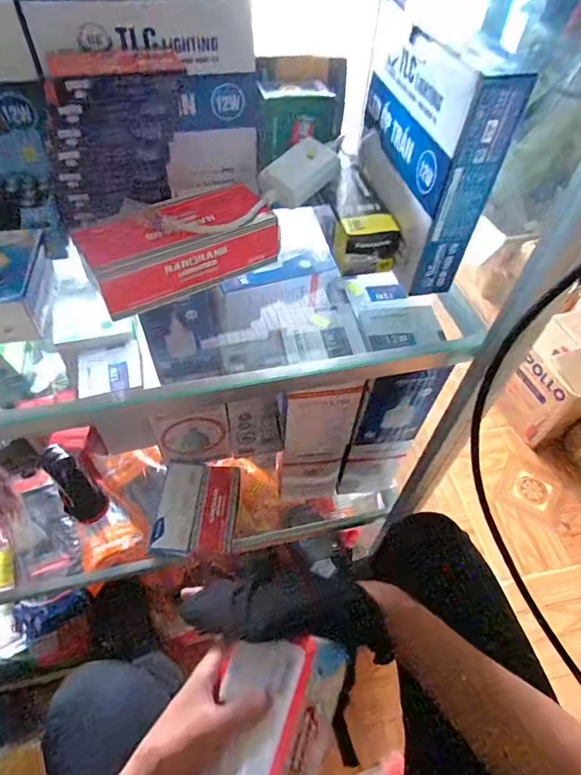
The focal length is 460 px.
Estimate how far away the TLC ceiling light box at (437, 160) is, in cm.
40.9
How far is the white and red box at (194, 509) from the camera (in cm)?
64.9
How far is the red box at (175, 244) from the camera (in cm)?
41.7
